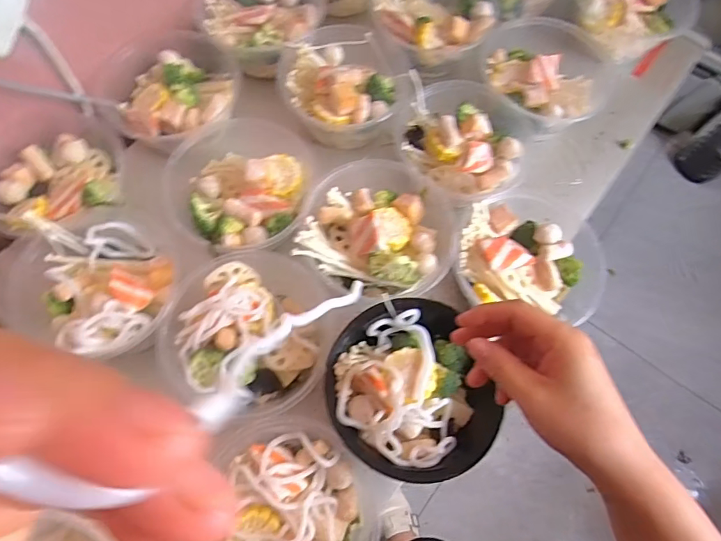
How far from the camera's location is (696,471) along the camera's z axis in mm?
1359

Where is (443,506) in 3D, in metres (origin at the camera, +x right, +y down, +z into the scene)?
(0.222, 0.633, 1.266)

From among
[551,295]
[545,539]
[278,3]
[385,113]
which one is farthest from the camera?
[545,539]

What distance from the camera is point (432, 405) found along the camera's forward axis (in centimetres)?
45.1

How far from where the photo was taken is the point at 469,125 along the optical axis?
0.566 metres

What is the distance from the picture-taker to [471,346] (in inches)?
13.22

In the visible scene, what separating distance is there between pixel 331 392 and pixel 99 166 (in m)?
0.384

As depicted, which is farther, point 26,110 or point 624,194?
point 624,194

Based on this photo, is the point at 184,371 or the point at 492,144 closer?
the point at 184,371

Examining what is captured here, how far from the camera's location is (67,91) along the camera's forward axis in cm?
56.1

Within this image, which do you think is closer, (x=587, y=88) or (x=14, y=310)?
(x=14, y=310)

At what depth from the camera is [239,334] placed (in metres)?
0.467

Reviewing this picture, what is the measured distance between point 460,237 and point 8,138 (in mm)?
525

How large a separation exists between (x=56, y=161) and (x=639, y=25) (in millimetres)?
796

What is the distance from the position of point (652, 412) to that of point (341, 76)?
1406 millimetres

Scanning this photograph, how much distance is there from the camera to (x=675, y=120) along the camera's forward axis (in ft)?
5.838

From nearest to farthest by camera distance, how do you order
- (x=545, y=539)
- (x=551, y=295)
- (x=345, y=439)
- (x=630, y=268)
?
(x=345, y=439) → (x=551, y=295) → (x=545, y=539) → (x=630, y=268)

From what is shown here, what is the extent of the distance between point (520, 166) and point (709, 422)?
1.273 meters

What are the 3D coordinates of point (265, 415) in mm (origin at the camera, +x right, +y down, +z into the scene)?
(-88, 135, 436)

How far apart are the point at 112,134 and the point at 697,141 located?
1.969 metres

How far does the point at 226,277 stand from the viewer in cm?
49.0

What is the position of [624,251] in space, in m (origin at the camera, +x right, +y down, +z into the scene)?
(0.902, -0.065, 1.617)

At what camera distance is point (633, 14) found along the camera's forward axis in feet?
2.207
